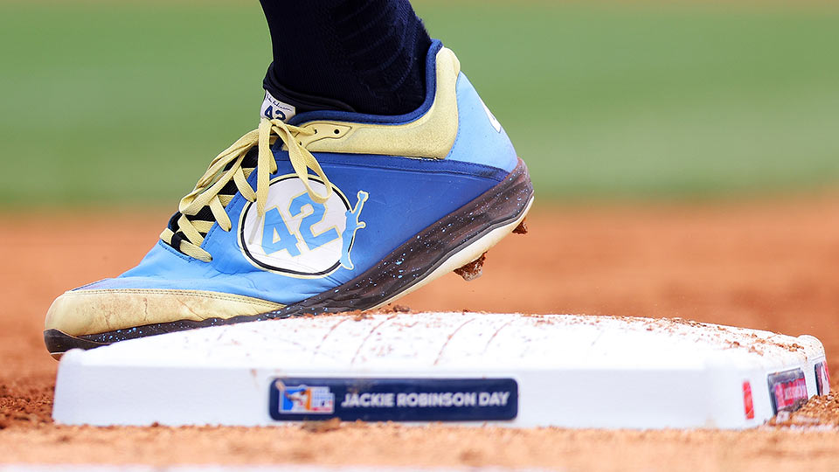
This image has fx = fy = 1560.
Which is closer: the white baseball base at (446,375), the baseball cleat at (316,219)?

The white baseball base.

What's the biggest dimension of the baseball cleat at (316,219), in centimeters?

32.1 cm.

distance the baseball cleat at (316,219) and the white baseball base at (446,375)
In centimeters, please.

roughly 20.1 cm

